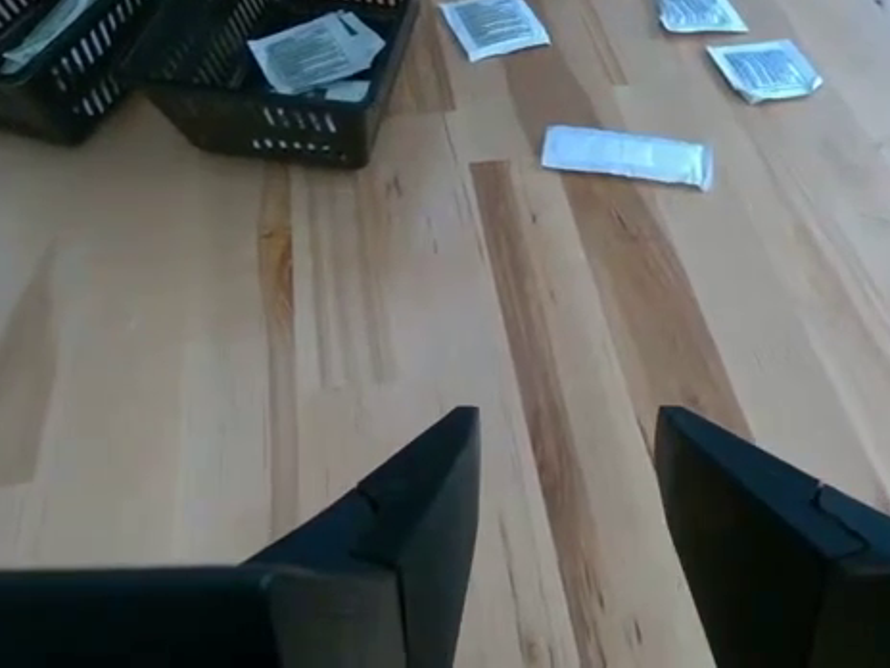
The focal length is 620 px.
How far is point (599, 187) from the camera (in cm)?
31.3
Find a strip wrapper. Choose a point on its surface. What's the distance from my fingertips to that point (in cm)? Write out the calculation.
Where the fingertips would meet: pixel (579, 428), depth ≈ 10.9 cm
Strip wrapper: pixel (628, 158), depth ≈ 32.3 cm
Ahead = object depth − fingertip depth = 32.3 − 10.9 = 21.4 cm
Right of the fingertips ≈ 4.6 cm
Down from the fingertips ≈ -10.4 cm
Straight-line distance = √(ahead² + right² + down²) = √(21.4² + 4.6² + (-10.4)²) = 24.2 cm
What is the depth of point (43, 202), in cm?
28.9
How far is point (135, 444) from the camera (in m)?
0.23
